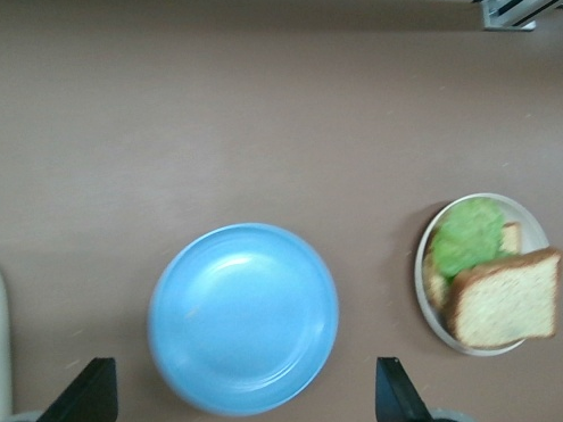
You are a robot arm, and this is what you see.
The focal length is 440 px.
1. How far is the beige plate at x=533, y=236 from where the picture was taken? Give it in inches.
22.8 in.
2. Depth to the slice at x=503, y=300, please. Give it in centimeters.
51.4 cm.
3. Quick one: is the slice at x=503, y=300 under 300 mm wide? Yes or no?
Yes.
